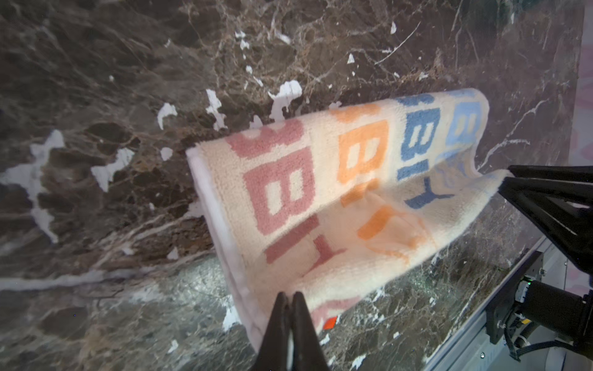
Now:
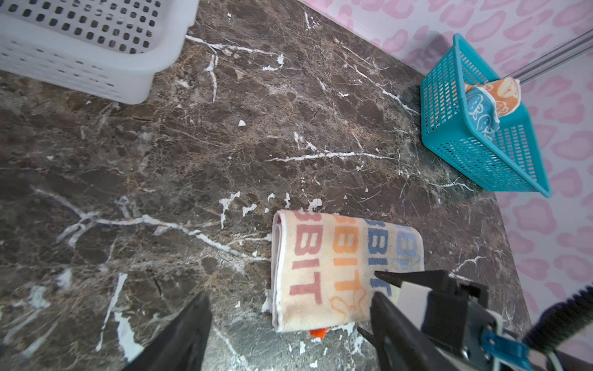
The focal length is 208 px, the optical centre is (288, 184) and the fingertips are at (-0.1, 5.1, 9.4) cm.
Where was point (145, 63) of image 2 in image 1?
out of view
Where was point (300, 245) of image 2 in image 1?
[268, 211]
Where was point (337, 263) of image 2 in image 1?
[347, 201]
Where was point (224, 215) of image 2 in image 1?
[44, 209]
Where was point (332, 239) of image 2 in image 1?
[336, 163]
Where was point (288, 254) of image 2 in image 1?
[248, 244]
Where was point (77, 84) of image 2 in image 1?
out of view
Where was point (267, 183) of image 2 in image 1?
[139, 78]
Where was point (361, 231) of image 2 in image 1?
[393, 125]
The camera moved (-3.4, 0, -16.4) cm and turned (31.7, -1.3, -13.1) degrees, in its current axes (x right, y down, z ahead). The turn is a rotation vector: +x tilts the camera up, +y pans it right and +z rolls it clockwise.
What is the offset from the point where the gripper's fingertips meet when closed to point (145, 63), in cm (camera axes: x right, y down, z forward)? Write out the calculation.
Match in image 1: out of view, so can't triangulate
Estimated depth ≈ 14.1 cm
Right of the camera ≈ -9.7 cm
Down from the camera ≈ -7.7 cm
Offset = (right, down, depth) - fingertips = (-9.7, -7.7, 14.1) - (-0.1, 5.1, 9.4) = (-9.6, -12.8, 4.7) cm
Would closing now pinch that exact spot? no
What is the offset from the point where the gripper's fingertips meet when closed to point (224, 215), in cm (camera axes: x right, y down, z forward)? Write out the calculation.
Match in image 1: (44, 209)
Lens distortion: small
With the camera's turn undone = (44, 209) rotated by (-31.7, 1.3, 13.1) degrees = (4, 273)
Disparity in x = 4 - 224 = -220 px
Pixels from centre = 4 - 288 = -284 px
Depth = (focal length × move right - pixels from centre × move ahead) / disparity = (208 × (-3.4) - (-284) × (-16.4)) / (-220) = (-707.2 - 4657.6) / (-220) = -5364.8 / (-220) = 24.4 cm
Right of the camera ≈ -7.5 cm
Down from the camera ≈ 3.3 cm
Offset = (right, down, depth) - fingertips = (-7.5, 3.3, 24.4) - (-0.1, 5.1, 9.4) = (-7.4, -1.8, 15.0) cm
Would closing now pinch that exact spot? no
